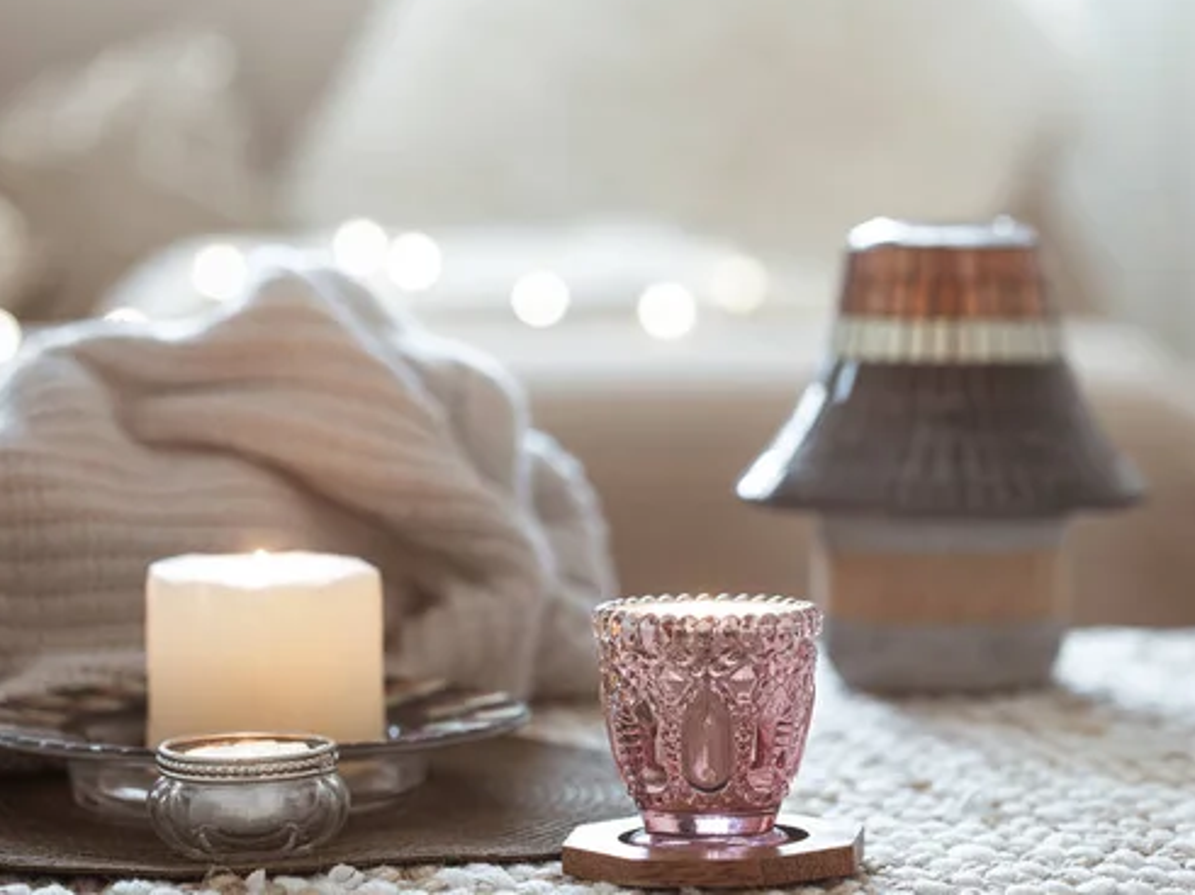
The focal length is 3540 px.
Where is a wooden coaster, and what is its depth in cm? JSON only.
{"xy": [714, 862], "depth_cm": 110.5}
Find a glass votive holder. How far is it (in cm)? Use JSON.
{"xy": [707, 708], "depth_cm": 112.3}
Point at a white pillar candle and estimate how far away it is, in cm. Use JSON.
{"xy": [266, 645], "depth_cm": 124.7}
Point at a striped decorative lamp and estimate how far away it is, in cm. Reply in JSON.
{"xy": [943, 463], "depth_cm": 150.0}
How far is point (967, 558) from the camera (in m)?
1.503
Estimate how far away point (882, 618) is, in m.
1.508
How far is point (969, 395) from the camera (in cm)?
151.8
